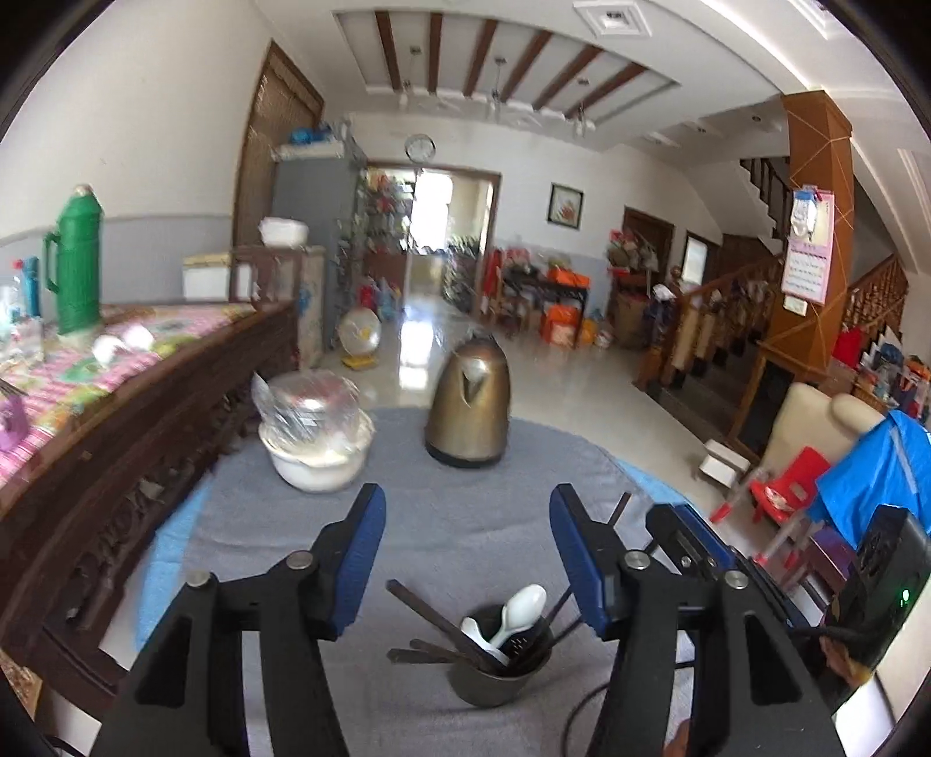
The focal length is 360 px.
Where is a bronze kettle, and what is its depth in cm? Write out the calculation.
Position in the image: (468, 407)
Opposite edges: (462, 467), (475, 336)
Apparent size = √((475 − 462)² + (467 − 336)²) = 132 px
Physical size ≈ 23.5 cm
Depth = focal length × physical size ÷ apparent size = 360 × 23.5 ÷ 132 = 64.1 cm
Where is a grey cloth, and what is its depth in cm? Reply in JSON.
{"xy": [465, 541], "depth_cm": 48.3}
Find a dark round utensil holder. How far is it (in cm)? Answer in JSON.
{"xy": [500, 669], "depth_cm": 23.2}
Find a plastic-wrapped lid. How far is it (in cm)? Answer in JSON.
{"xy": [317, 431], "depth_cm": 47.9}
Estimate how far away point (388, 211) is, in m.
4.055
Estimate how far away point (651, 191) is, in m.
4.061
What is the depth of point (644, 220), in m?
4.271
